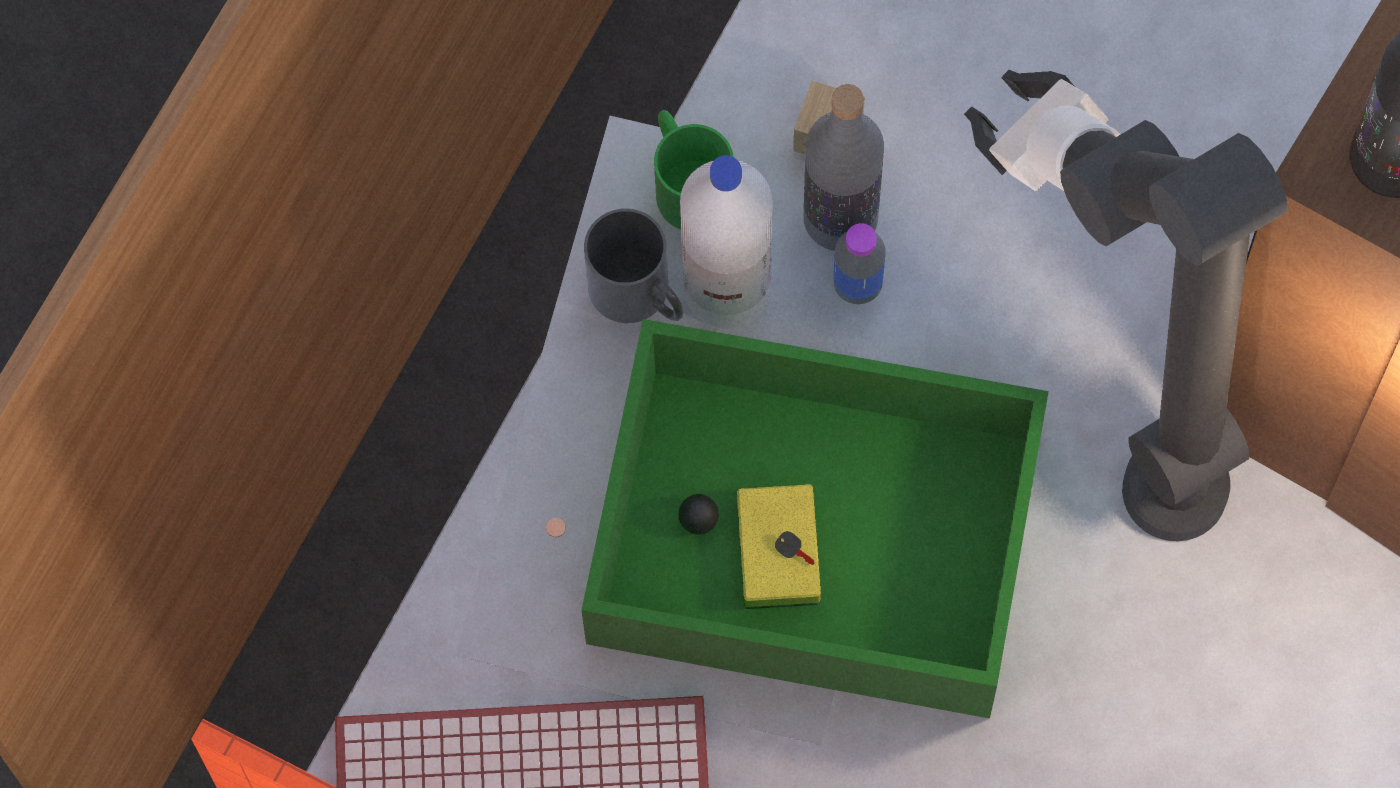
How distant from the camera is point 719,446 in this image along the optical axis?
4.026 metres

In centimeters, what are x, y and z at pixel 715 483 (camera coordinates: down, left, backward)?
(8.9, -1.5, -401.4)

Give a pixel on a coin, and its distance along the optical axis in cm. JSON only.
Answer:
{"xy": [555, 527], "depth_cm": 400.2}

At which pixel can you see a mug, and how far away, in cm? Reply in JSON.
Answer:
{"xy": [629, 267], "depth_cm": 408.9}

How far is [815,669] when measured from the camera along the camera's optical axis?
3.889 meters

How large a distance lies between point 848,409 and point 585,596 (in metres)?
0.361

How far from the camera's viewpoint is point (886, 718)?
3937mm

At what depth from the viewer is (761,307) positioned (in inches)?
159.84

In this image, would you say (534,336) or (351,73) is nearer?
(351,73)

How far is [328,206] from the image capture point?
14.080 ft

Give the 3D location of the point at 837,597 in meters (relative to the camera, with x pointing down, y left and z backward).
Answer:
(0.199, -0.135, -3.974)

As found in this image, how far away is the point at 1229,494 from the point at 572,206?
123.8 cm

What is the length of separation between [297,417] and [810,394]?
78.2cm

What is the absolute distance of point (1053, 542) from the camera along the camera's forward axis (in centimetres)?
399.4

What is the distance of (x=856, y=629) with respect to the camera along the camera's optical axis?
3.963m

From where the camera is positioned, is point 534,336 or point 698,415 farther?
point 534,336

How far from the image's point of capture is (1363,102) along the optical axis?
346.3 centimetres

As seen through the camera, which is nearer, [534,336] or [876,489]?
[876,489]

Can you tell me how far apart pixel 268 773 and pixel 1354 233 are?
40.69 inches
